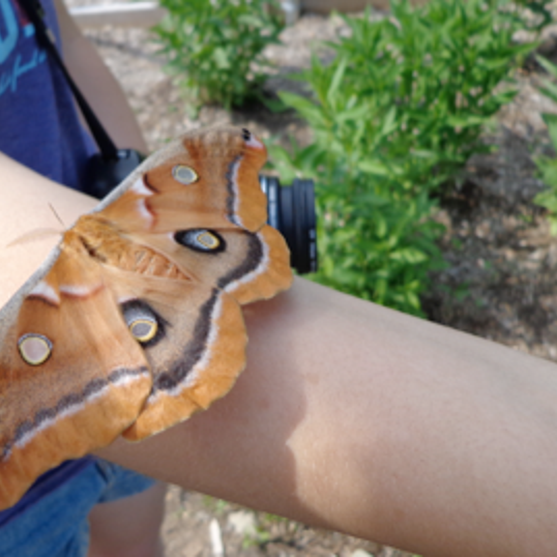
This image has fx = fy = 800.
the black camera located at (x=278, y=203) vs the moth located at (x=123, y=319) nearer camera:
The moth.
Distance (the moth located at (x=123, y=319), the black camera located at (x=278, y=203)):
131 mm.
